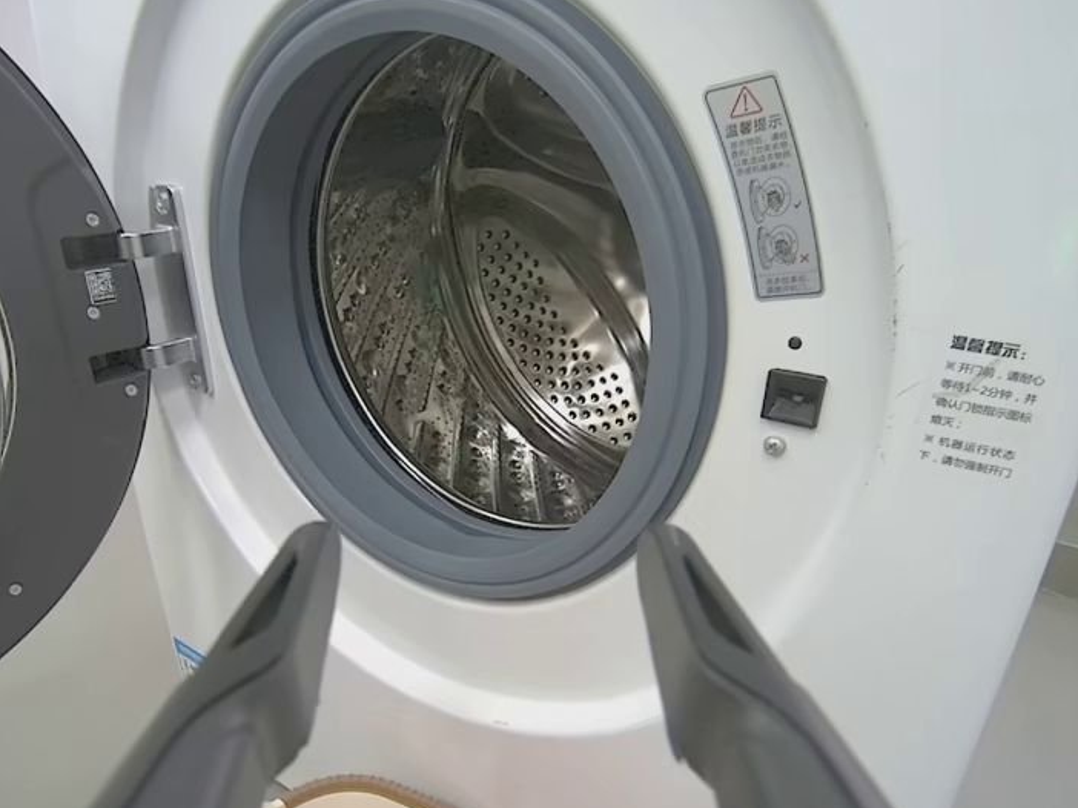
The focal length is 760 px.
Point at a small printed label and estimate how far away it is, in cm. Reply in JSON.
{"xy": [748, 106], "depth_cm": 27.3}
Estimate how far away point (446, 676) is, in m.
0.499
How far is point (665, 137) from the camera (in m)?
0.294
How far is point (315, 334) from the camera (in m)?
0.544
